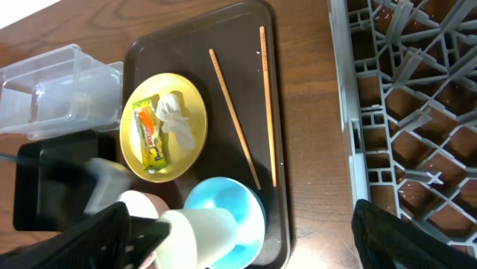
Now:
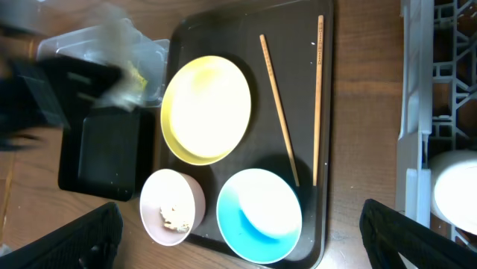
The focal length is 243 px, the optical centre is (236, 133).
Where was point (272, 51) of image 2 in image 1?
[222, 64]
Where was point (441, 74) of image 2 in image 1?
[368, 69]
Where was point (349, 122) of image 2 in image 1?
[298, 121]
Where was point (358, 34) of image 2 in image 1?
[296, 41]
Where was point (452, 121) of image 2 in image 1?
[382, 109]
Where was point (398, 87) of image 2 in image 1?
[336, 85]
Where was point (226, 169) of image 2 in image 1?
[190, 183]
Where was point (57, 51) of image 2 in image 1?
[4, 84]
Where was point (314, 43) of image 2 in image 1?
[259, 52]
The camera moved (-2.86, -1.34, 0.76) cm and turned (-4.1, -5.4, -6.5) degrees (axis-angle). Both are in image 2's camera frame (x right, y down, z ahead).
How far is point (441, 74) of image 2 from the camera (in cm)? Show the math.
In image 1: (368, 69)
Lens distortion: small
Without the rotation = (368, 69) rotated by (4.1, 5.4, 6.5) degrees = (411, 64)
Disparity in x = 411 - 441 = -30 px
Pixels from centre = 411 - 236 = 175 px
Depth = (focal length × move right - pixels from centre × move ahead) / disparity = (243 × (-2.86) - 175 × 0.76) / (-30) = (-694.98 - 133) / (-30) = -827.98 / (-30) = 27.6 cm
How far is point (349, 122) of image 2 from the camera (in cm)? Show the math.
In image 1: (298, 121)
Lens distortion: small
Without the rotation = (298, 121) rotated by (4.1, 5.4, 6.5) degrees = (325, 112)
Disparity in x = 325 - 349 = -24 px
Pixels from centre = 325 - 236 = 89 px
Depth = (focal length × move right - pixels from centre × move ahead) / disparity = (243 × (-2.86) - 89 × 0.76) / (-24) = (-694.98 - 67.64) / (-24) = -762.62 / (-24) = 31.8 cm
